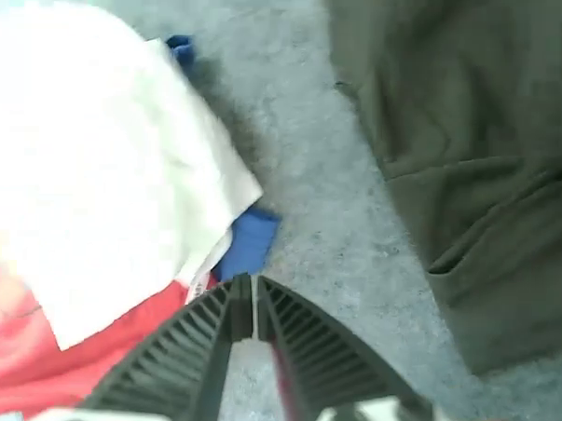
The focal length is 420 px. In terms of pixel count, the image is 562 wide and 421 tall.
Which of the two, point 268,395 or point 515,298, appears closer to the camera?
point 515,298

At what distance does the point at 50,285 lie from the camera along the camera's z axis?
0.216 meters

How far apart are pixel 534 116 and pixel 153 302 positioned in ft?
0.761

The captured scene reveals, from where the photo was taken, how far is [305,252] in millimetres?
254

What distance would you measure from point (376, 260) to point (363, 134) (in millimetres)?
74

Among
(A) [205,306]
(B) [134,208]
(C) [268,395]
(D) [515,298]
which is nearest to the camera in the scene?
(A) [205,306]

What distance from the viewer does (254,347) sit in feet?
0.856

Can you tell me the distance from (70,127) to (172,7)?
0.121 m

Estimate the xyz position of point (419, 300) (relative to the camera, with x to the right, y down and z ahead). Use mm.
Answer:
(78, 51, 238)

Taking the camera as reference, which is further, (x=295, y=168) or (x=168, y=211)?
(x=295, y=168)

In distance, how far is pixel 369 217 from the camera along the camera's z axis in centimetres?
24.5

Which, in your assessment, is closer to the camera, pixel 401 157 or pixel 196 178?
pixel 196 178

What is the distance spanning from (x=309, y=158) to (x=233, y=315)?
0.151m

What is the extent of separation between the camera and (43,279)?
0.217 m

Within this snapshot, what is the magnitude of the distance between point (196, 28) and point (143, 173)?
0.121m

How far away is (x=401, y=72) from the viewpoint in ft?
0.788

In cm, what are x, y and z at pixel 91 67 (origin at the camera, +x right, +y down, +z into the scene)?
(-9.5, -7.2, 21.2)

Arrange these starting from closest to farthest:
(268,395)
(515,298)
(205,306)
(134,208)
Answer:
(205,306) < (134,208) < (515,298) < (268,395)

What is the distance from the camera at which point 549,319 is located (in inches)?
8.74

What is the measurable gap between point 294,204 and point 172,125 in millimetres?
87

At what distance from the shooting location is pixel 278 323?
0.355 feet

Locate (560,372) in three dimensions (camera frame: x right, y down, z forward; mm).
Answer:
(147, 85, 221)

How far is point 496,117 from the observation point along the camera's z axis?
22.9 centimetres
